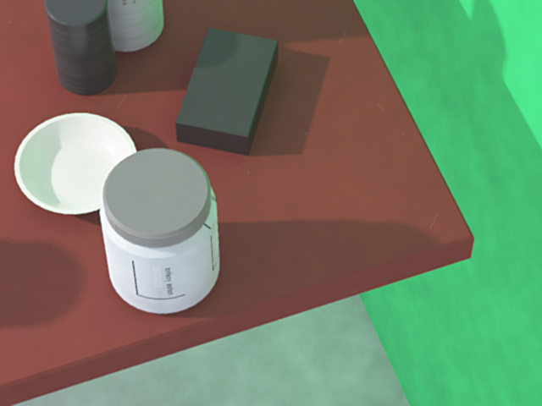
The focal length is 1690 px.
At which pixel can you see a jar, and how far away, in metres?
[160,230], 1.022 metres

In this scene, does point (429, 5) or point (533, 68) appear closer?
point (533, 68)

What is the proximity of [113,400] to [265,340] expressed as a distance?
0.187 m

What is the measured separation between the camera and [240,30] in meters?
1.228

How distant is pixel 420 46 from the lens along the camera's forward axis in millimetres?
1460

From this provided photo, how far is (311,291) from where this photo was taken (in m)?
1.112

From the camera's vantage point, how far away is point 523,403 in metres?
1.478

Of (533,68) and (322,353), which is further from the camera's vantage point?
(322,353)

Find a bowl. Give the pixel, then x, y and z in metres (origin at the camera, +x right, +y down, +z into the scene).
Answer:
(70,161), at (-0.138, -0.028, 1.160)

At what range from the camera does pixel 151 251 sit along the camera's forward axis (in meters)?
1.034

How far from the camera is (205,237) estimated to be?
1044mm

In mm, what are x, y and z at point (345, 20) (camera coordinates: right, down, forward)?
(54, -133, 1233)

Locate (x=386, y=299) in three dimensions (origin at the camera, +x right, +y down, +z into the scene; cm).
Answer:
(12.6, 10.6, 184.8)

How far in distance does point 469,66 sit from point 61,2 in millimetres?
368

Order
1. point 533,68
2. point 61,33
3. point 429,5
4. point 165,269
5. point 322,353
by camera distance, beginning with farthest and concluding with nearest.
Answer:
1. point 322,353
2. point 429,5
3. point 533,68
4. point 61,33
5. point 165,269

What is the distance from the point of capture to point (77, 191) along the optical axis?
114.6 centimetres

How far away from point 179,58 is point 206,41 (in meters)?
0.031

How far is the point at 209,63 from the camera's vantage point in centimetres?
118.1

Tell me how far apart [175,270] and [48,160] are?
161 millimetres
